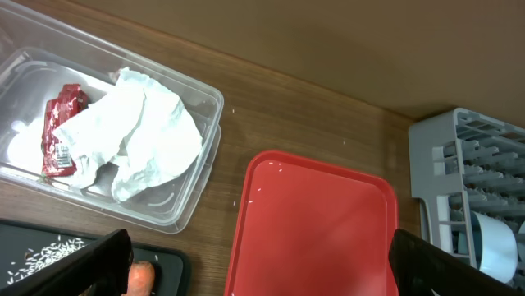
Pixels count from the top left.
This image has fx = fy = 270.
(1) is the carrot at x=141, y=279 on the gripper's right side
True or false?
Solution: False.
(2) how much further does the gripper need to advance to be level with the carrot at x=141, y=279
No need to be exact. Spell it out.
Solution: Fifteen centimetres.
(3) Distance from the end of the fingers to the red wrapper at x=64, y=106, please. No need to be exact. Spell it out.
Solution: Thirty-nine centimetres.
